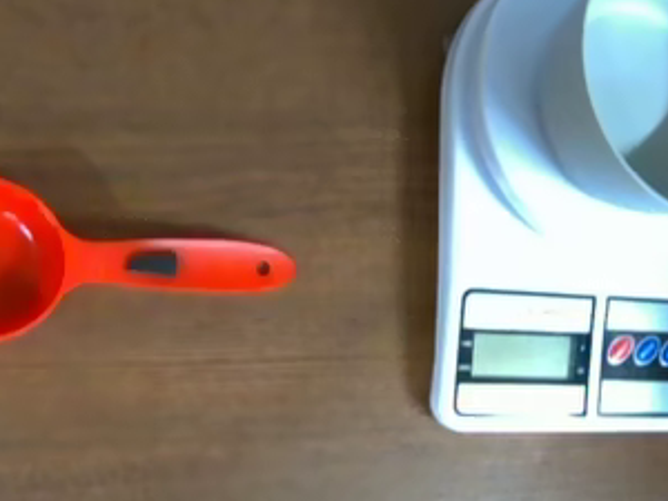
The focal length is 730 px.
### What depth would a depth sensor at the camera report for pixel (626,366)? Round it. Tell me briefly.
Pixel (626,366) appears at a camera distance of 34 cm.

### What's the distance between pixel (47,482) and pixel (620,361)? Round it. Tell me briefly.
The distance separating pixel (47,482) and pixel (620,361) is roughly 26 cm.

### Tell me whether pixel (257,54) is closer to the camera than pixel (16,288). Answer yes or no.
no

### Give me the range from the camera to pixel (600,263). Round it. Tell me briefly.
Looking through the camera, pixel (600,263) is about 34 cm away.

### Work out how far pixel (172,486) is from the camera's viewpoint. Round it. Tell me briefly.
The distance between the lens and pixel (172,486) is 29 cm.

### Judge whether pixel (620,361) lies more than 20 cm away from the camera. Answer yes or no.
yes

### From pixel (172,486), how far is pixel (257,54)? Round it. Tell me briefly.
Pixel (172,486) and pixel (257,54) sit about 19 cm from each other.

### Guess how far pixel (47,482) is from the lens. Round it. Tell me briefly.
In camera coordinates, pixel (47,482) has a depth of 27 cm.

